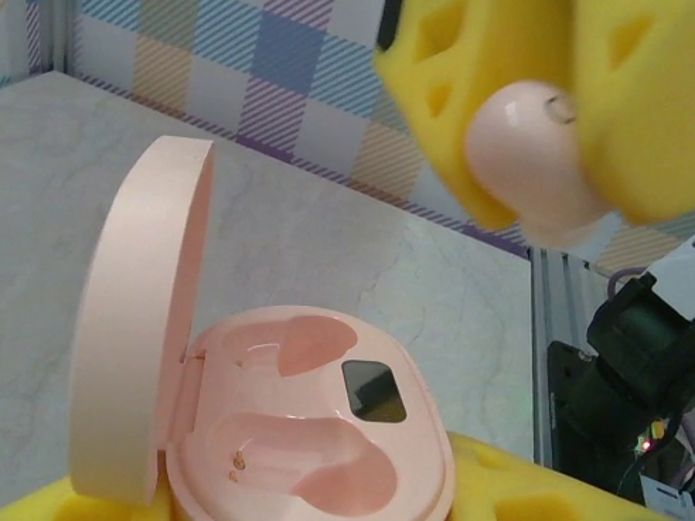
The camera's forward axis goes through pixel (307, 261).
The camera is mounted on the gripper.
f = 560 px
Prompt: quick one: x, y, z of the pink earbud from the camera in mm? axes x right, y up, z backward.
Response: (26, 14, -67)

